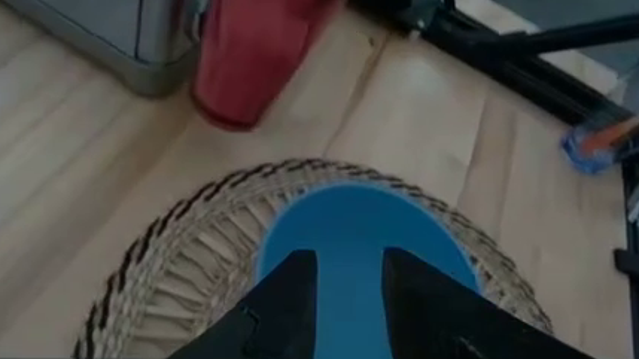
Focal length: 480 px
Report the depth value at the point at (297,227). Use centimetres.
32.5 centimeters
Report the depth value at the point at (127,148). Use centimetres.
37.3 centimeters
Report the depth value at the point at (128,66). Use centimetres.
38.7 centimeters
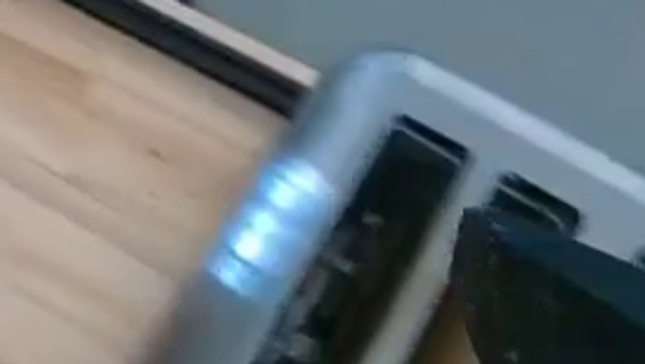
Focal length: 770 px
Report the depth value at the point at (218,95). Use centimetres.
52.7 centimeters
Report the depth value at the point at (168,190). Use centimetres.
50.1 centimeters
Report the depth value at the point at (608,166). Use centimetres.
36.0 centimeters
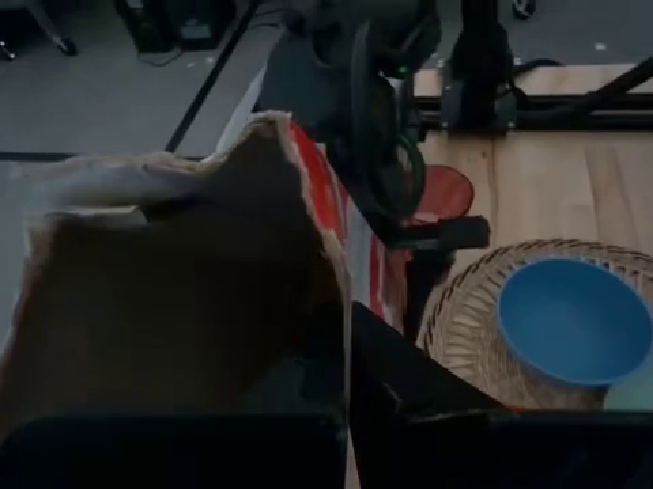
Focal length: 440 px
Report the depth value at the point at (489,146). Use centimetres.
76.5 centimeters
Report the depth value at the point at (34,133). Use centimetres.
263.5 centimeters
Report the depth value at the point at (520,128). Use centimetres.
77.6 centimeters
